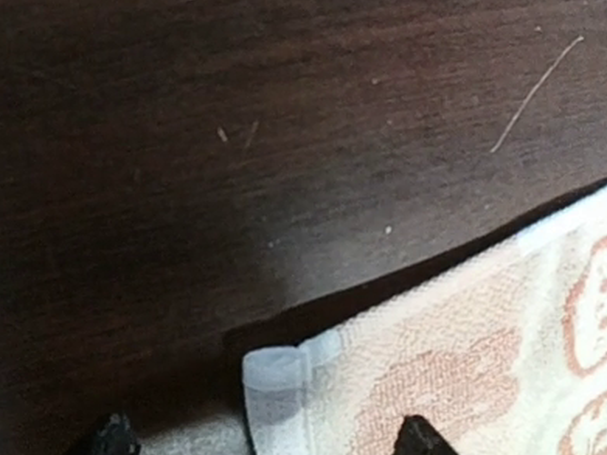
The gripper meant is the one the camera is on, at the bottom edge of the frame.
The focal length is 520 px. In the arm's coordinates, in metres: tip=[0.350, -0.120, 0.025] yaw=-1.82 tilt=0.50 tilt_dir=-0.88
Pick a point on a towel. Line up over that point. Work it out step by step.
Towel: at (572, 359)
Where the gripper would land: (237, 408)
Offset right in the picture ≈ 0.116 m
Offset up in the picture ≈ -0.010 m (as if seen from straight overhead; perspective puts the point's pixel above the landing spot)
Picture right, in the arm's axes = (cos(yaw), sin(yaw)) = (cos(-1.82), sin(-1.82)) = (-0.247, -0.969)
Picture up, in the arm's axes = (-sin(yaw), cos(yaw)) = (0.969, -0.247)
Move = offset right × picture right + offset up × picture up = 0.116 × (-0.247, -0.969) + (-0.010) × (0.969, -0.247) = (-0.038, -0.110) m
Goal = tip + move = (0.350, -0.120) + (-0.038, -0.110) = (0.312, -0.230) m
Distance to move = √((-0.038)² + (-0.110)²) = 0.116 m
Lined up before the move (within 0.02 m)? 0.116 ≥ 0.02, so no
